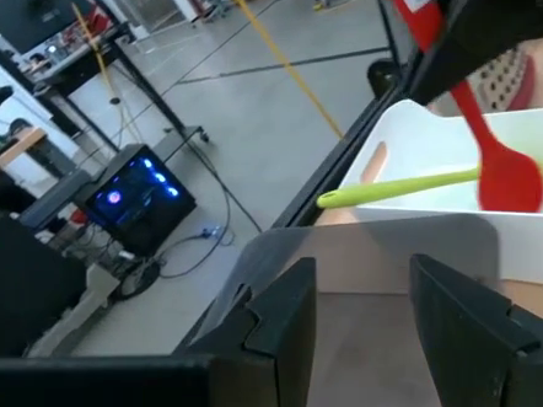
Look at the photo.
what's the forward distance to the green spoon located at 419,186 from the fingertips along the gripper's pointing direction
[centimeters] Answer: About 19.7 centimeters
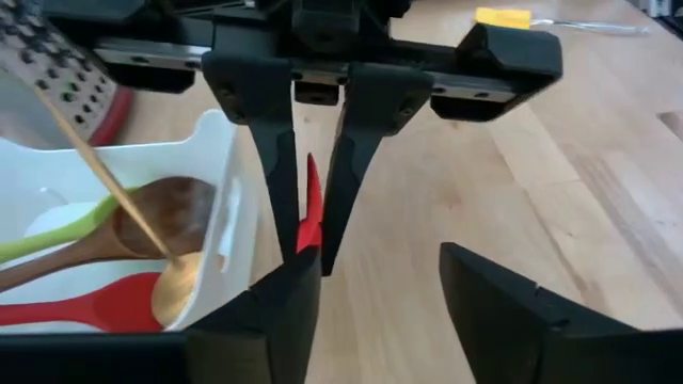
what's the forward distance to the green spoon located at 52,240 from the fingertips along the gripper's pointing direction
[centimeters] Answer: About 8.3 centimeters
